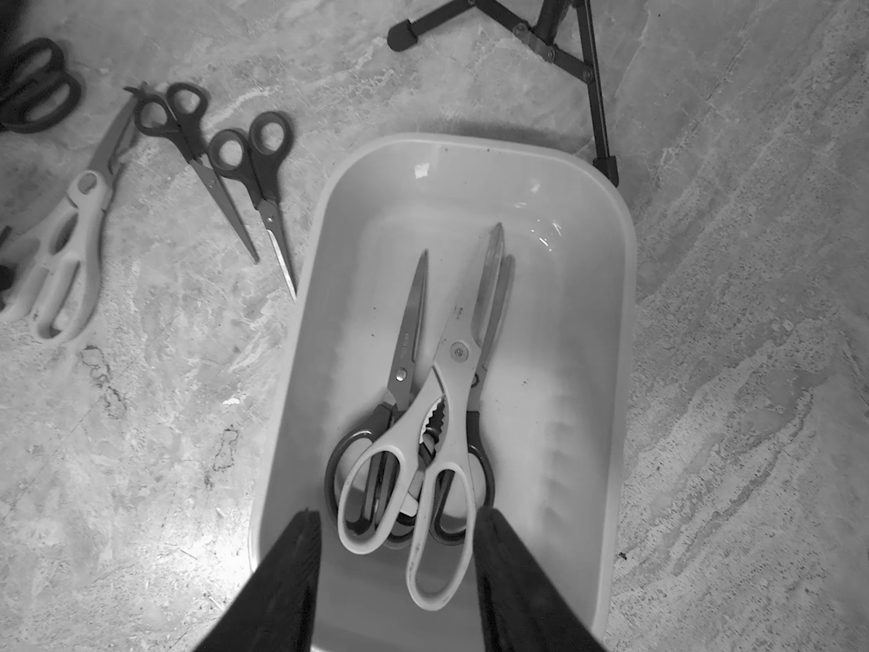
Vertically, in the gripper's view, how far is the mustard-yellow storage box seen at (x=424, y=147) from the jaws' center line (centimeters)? 7.8 up
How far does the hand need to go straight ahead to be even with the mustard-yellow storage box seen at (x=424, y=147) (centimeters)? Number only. 15.7
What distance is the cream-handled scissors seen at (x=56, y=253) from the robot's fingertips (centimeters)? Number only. 31.7
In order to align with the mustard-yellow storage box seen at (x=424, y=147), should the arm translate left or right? right
